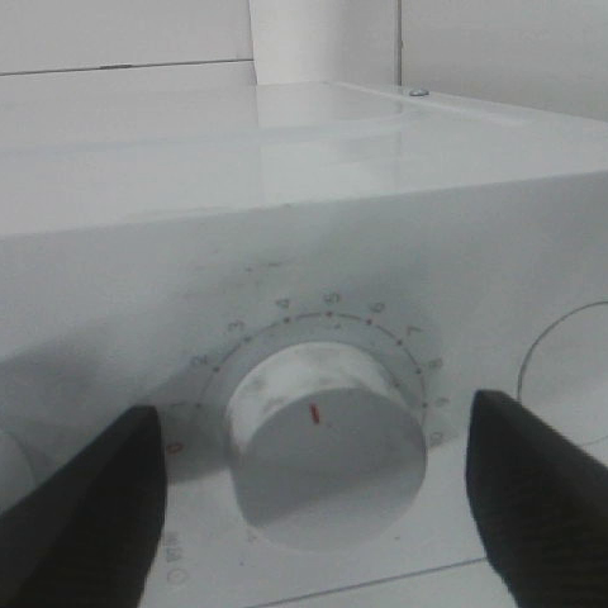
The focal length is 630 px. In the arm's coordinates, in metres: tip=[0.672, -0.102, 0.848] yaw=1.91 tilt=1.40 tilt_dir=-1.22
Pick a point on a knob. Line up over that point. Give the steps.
Knob: pixel (324, 443)
Where the gripper would land: (299, 444)
Gap right in the picture ≈ 0.020 m
Gap up in the picture ≈ 0.015 m
Picture right, in the arm's axes = (cos(yaw), sin(yaw)) = (cos(1.91), sin(1.91)) = (-0.333, 0.943)
Picture up, in the arm's axes = (-sin(yaw), cos(yaw)) = (-0.943, -0.333)
Move = gap right × picture right + gap up × picture up = 0.020 × (-0.333, 0.943) + 0.015 × (-0.943, -0.333) = (-0.021, 0.014) m
Goal = tip + move = (0.672, -0.102) + (-0.021, 0.014) = (0.651, -0.088) m
Length of the move = √((-0.021)² + 0.014²) = 0.025 m
Lined up before the move (within 0.02 m)? 0.025 ≥ 0.02, so no
